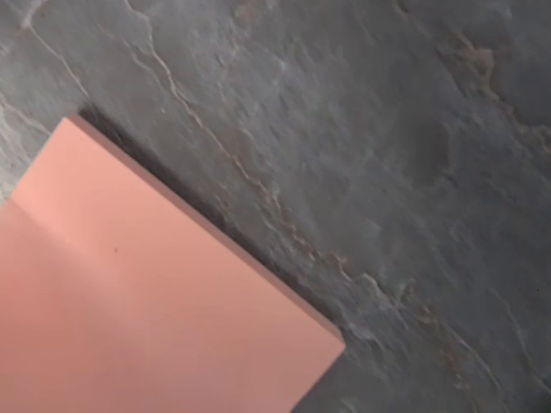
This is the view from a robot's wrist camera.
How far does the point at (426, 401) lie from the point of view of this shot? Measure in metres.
Approximately 0.147 metres.
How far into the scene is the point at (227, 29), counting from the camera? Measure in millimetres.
About 118 millimetres from the camera.
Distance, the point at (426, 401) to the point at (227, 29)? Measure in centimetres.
Roughly 9.6 centimetres in a straight line.
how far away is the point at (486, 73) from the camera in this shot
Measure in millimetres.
132 millimetres from the camera.
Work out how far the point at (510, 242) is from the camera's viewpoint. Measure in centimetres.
The depth is 14.2 centimetres.
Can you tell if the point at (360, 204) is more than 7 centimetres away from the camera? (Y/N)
Y
